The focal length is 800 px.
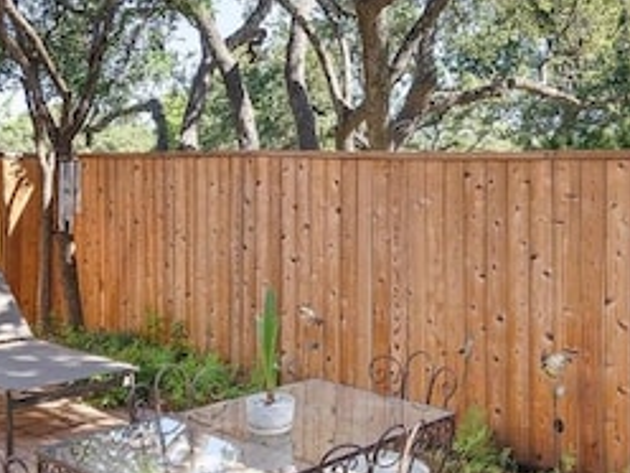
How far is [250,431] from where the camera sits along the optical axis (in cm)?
342

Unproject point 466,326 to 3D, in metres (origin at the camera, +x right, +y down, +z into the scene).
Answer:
(0.87, 0.51, 4.56)

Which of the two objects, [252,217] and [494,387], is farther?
[252,217]

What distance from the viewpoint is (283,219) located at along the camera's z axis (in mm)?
5640

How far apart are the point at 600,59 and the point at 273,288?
6.06m

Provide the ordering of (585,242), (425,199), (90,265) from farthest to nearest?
1. (90,265)
2. (425,199)
3. (585,242)

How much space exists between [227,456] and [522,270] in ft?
6.39

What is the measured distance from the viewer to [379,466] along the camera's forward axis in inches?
132

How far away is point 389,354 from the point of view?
4.97 meters

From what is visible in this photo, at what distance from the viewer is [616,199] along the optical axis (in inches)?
152

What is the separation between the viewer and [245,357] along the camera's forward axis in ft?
19.7

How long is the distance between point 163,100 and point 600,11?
796cm

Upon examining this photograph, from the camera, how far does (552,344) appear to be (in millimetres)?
4163

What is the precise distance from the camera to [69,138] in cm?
682

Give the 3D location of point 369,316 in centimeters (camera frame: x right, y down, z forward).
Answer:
(36, 49, 508)

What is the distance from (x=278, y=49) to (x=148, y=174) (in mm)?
6715

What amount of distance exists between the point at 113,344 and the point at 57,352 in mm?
1025

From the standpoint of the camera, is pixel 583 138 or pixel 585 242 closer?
pixel 585 242

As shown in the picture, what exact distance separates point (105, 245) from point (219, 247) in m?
1.56

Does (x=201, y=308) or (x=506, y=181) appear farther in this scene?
(x=201, y=308)

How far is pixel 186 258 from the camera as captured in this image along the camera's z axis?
6.45 metres

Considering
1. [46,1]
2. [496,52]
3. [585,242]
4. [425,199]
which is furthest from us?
[496,52]

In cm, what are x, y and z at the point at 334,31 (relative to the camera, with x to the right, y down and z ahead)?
(27, -273, 1056)
